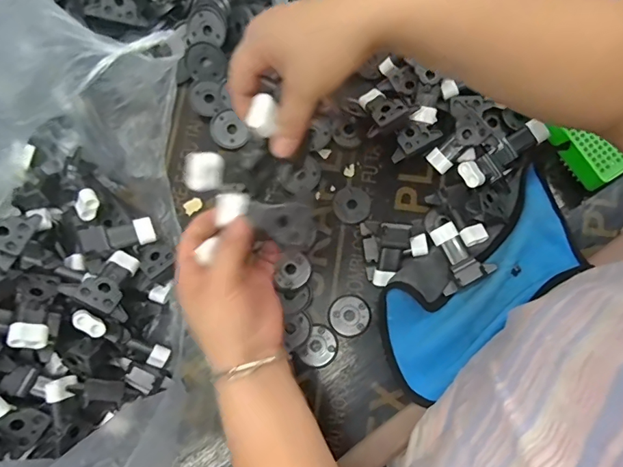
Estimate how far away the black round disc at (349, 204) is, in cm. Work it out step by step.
Edge pixels: (351, 186), (351, 224)
True size ≈ 4.0 cm
Size in pixels = 224 - 186 = 38 px
Focal length ≈ 450 px
Distance = focal length * true size / size in pixels = 450 * 4.0 / 38 = 47.4 cm
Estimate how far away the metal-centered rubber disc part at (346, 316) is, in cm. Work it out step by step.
Edge pixels: (327, 316), (370, 316)
True size ≈ 4.3 cm
Size in pixels = 370 - 327 = 43 px
Distance = focal length * true size / size in pixels = 450 * 4.3 / 43 = 45.0 cm
